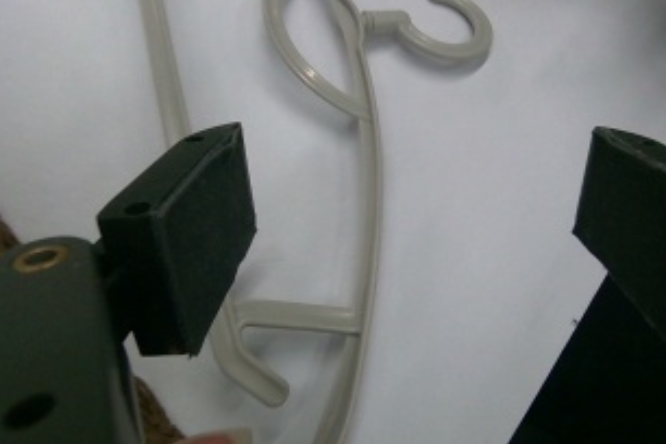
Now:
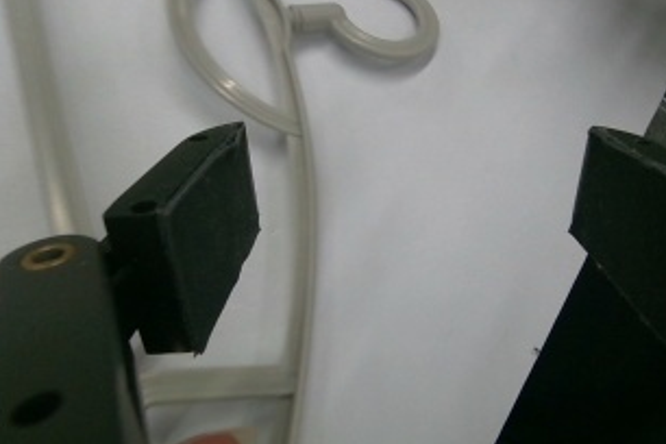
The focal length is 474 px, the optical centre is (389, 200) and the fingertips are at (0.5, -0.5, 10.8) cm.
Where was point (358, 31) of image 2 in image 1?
[421, 35]
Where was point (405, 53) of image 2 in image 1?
[462, 55]
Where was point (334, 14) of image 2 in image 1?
[400, 19]
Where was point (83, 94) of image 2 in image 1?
[192, 79]
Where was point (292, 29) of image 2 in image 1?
[365, 31]
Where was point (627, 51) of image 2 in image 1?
out of view
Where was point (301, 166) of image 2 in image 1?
[370, 148]
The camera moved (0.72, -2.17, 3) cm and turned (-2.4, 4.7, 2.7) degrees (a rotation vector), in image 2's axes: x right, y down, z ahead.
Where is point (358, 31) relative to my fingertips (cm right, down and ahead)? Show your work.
Same point in image 1: (421, 35)
Lens distortion: small
With the camera's turn undone = (421, 35) rotated by (2.4, -4.7, -2.7) degrees = (374, 12)
Shift in y = 12 - 31 = -19 px
Pixels from centre = 12 - 200 = -188 px
Depth = (focal length * move down - pixels from centre * move ahead) / shift = (474 * (-2.17) - (-188) * 3) / (-19) = (-1028.58 - (-564)) / (-19) = -464.58 / (-19) = 24.5 cm
Right of the camera = (x - centre x) * depth / focal length = (358 - 389) * 24.5 / 474 = -1.6 cm
Down from the camera = (y - centre y) * depth / focal length = (31 - 200) * 24.5 / 474 = -8.7 cm
Offset = (right, down, depth) - fingertips = (-1.6, -8.7, 24.5) - (0.5, -0.5, 10.8) = (-2.1, -8.2, 13.7) cm
Between the fingers? no
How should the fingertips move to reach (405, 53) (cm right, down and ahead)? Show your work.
Same point in image 1: (462, 55)
Lens distortion: small
With the camera's turn undone = (462, 55) rotated by (2.4, -4.7, -2.7) degrees = (416, 32)
Shift in y = 32 - 53 = -21 px
Pixels from centre = 32 - 200 = -168 px
Depth = (focal length * move down - pixels from centre * move ahead) / shift = (474 * (-2.17) - (-168) * 3) / (-21) = (-1028.58 - (-504)) / (-21) = -524.58 / (-21) = 25.0 cm
Right of the camera = (x - centre x) * depth / focal length = (405 - 389) * 25.0 / 474 = 0.8 cm
Down from the camera = (y - centre y) * depth / focal length = (53 - 200) * 25.0 / 474 = -7.8 cm
Offset = (right, down, depth) - fingertips = (0.8, -7.8, 25.0) - (0.5, -0.5, 10.8) = (0.3, -7.3, 14.2) cm
Between the fingers? no
